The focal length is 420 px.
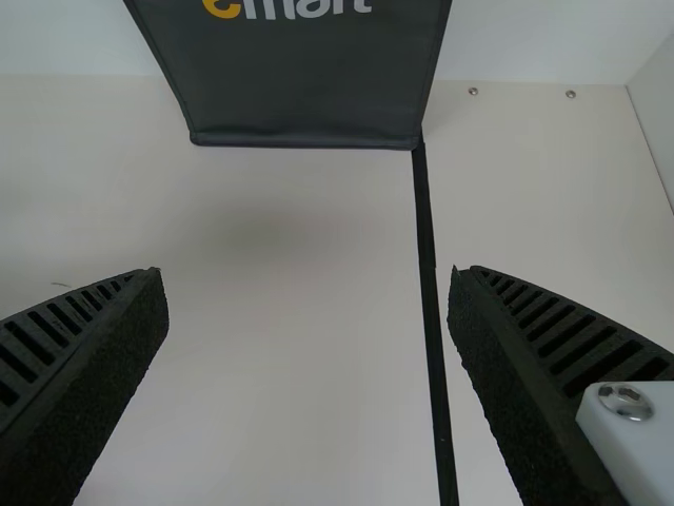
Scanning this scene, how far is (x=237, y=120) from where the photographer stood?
1.664ft

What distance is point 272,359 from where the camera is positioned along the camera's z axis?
42.5cm

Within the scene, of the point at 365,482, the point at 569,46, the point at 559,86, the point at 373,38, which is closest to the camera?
the point at 365,482

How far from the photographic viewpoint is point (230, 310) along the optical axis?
1.463 ft

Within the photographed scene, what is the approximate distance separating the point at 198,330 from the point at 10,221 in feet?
0.908

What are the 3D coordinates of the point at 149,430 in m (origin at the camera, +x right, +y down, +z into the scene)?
(-0.182, 0.171, 0.395)

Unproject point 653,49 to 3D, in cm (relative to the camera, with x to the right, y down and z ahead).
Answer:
(41.8, -26.9, 54.3)

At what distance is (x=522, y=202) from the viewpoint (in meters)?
0.508

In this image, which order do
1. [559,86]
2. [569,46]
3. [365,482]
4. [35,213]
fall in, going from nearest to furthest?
[365,482] < [35,213] < [569,46] < [559,86]

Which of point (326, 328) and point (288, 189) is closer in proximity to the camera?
point (326, 328)

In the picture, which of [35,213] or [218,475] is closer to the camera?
[218,475]

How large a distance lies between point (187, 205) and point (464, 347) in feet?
1.498

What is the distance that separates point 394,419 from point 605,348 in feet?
1.170

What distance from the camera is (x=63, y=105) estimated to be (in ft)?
1.851

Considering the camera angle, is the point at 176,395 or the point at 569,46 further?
the point at 569,46

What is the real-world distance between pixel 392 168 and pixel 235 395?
1.066 feet

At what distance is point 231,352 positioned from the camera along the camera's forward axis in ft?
1.401

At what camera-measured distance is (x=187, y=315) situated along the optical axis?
0.443 meters

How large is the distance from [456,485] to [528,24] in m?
0.538

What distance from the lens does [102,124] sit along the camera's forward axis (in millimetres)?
551

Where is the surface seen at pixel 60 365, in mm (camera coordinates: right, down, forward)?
(-51, 21, 75)

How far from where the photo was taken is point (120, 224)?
48.9 cm

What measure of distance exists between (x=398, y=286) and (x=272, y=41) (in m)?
0.285
